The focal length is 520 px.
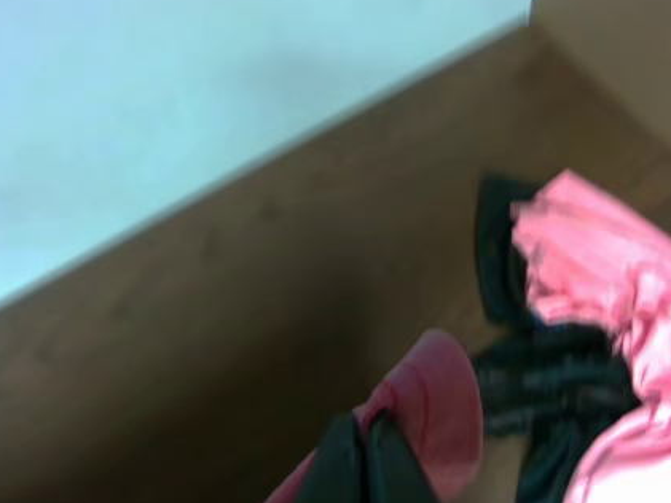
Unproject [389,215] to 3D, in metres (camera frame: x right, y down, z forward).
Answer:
(0.068, -0.044, 0.641)

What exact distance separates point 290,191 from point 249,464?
1.111 ft

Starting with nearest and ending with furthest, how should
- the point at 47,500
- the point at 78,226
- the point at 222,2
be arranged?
the point at 222,2 → the point at 47,500 → the point at 78,226

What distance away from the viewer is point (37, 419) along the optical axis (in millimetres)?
628

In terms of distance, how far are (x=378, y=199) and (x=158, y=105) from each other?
277 millimetres

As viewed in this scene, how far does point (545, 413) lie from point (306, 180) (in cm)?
40.5

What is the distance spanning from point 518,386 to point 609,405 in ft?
0.272

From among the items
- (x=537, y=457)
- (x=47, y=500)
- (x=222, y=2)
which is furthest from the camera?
(x=47, y=500)

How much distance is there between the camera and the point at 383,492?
6.3cm

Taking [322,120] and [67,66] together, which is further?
[322,120]

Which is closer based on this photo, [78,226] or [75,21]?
[75,21]

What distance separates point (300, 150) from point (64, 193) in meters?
0.296

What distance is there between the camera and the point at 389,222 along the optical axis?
636 mm

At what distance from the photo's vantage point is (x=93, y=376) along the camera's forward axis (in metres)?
0.636

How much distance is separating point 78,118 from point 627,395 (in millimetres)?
613

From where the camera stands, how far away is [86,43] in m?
0.501

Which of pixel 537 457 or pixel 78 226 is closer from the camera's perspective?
pixel 537 457

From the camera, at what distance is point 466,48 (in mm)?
727

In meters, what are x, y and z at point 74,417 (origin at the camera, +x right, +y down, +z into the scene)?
(-0.307, 0.196, 0.617)

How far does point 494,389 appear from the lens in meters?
0.509

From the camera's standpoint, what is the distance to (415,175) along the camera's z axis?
65.7cm

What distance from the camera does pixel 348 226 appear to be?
0.647m

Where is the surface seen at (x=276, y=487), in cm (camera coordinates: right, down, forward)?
(-6.0, 24.2, 52.7)
